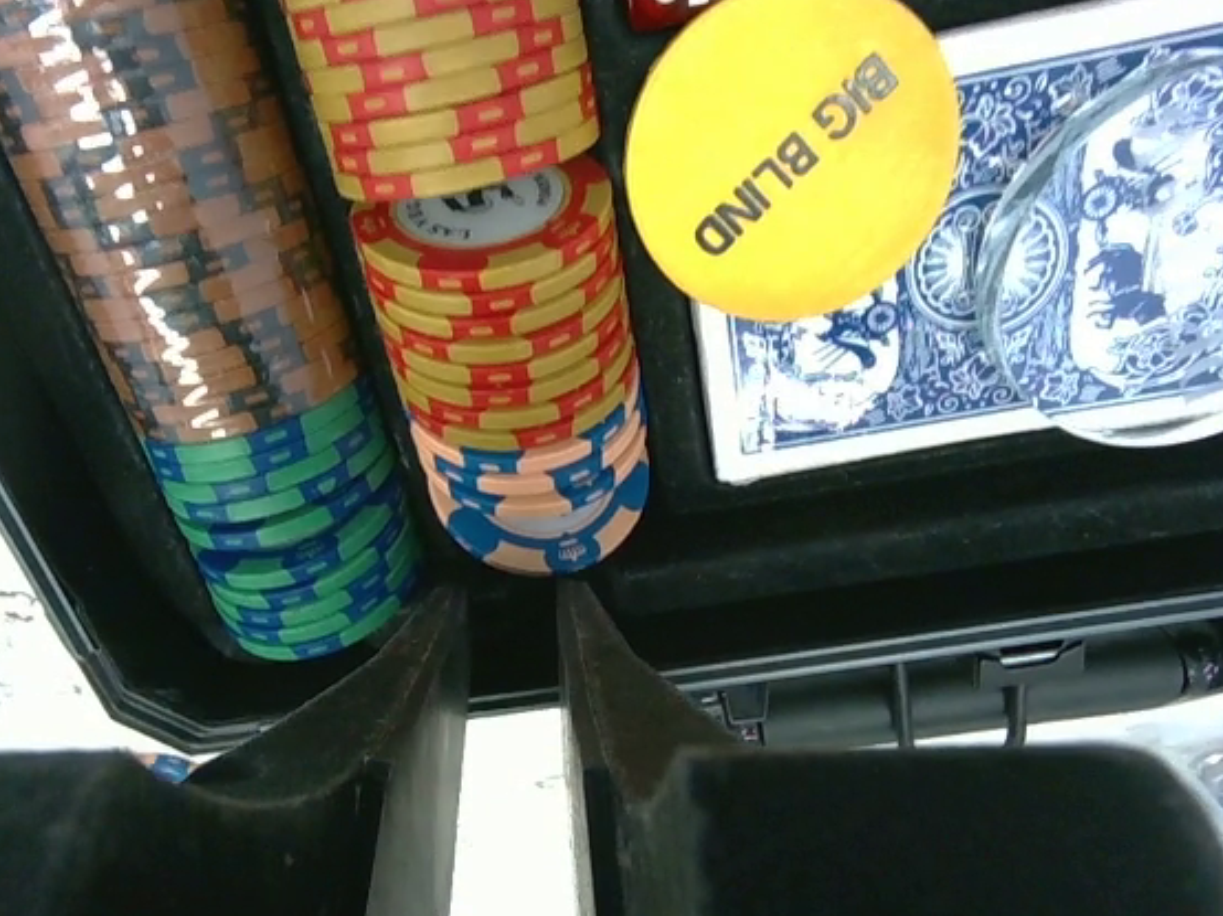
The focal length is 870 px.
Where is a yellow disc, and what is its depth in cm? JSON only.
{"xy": [795, 122], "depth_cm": 12.3}
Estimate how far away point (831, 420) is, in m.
0.148
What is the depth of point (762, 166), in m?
0.125
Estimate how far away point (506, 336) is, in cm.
12.4
